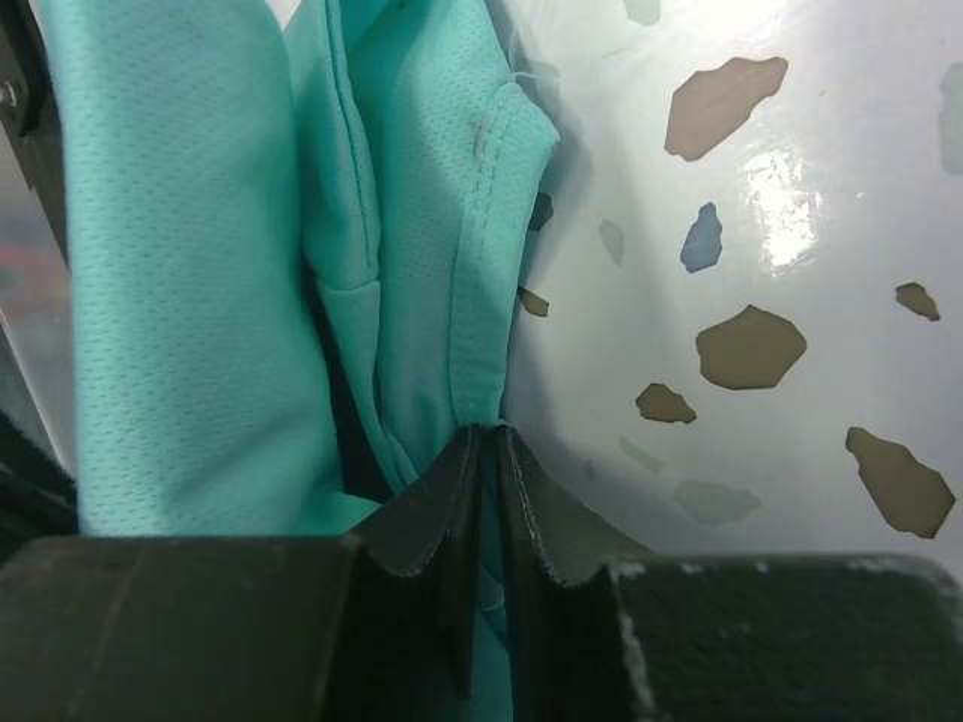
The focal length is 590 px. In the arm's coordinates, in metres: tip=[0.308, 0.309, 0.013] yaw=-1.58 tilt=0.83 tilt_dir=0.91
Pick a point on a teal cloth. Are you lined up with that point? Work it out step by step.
Teal cloth: pixel (366, 139)
Going straight down, the gripper lands at: (499, 434)
Gap right in the picture ≈ -0.023 m
Gap up in the picture ≈ 0.071 m
Picture right, in the arm's axes = (cos(yaw), sin(yaw)) = (cos(-1.58), sin(-1.58)) = (-0.009, -1.000)
Picture up, in the arm's axes = (-sin(yaw), cos(yaw)) = (1.000, -0.009)
Move = gap right · picture right + gap up · picture up = -0.023 · (-0.009, -1.000) + 0.071 · (1.000, -0.009) = (0.071, 0.022) m
New position = tip + move = (0.308, 0.309) + (0.071, 0.022) = (0.379, 0.331) m
Length of the move = √(0.071² + 0.022²) = 0.074 m
Lined up (within 0.02 m)? 0.074 ≥ 0.02, so no
